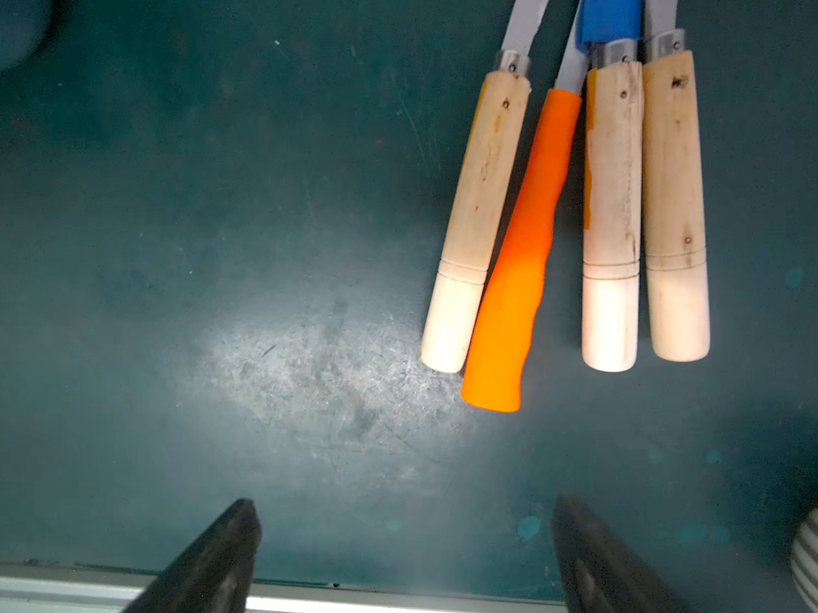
In a Cartesian frame with y pointing up over the image, would subtracting the y of the grey-bladed sickle near (574, 60) from the y of the orange-handled sickle near (502, 339) give a positive or negative number? negative
If a tool sits on the right side of the orange-handled sickle near (502, 339) in the camera's view and pushes it sideways, will the orange-handled sickle near (502, 339) move away from the gripper? no
